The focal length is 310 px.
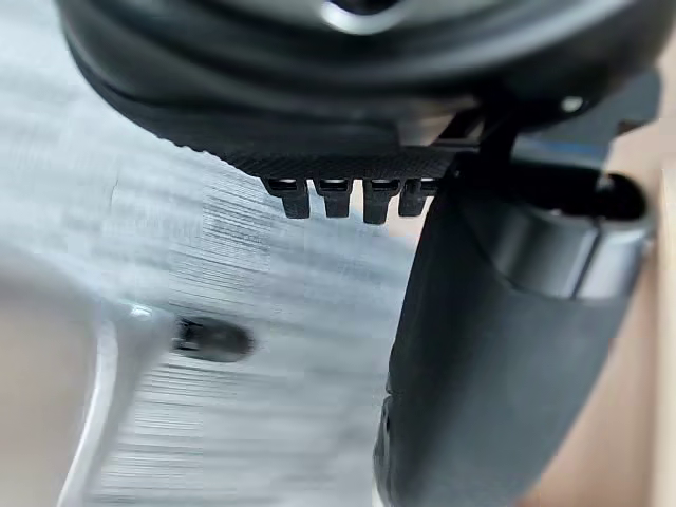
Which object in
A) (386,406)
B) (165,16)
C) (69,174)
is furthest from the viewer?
(69,174)

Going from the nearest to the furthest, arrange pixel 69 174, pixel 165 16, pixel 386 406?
pixel 165 16 < pixel 386 406 < pixel 69 174

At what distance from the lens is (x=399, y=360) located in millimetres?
63

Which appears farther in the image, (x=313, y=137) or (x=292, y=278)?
(x=292, y=278)

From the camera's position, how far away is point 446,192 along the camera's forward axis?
5.1cm

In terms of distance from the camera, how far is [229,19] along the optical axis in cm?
3.8

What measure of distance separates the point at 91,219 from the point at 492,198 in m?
0.63

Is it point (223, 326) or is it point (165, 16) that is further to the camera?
point (223, 326)

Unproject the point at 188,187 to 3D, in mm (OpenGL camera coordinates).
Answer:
(-292, 145, -567)

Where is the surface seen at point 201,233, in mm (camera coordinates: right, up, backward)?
(-269, 62, -565)

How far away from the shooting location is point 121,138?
533 mm

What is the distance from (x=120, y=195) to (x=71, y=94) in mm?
182

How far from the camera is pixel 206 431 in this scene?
53.4 cm

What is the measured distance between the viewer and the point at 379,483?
0.07 m

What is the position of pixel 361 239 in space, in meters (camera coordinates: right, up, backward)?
(0.021, 0.066, -0.707)

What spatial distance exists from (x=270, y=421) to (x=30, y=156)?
0.57m

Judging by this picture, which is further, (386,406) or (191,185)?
(191,185)

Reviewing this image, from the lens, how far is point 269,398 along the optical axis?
22.92 inches

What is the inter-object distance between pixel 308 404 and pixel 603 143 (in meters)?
0.64

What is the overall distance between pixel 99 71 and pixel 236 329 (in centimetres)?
56.9

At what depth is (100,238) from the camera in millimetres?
499

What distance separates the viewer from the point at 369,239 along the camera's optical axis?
2.347 ft

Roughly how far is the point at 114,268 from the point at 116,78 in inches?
22.46
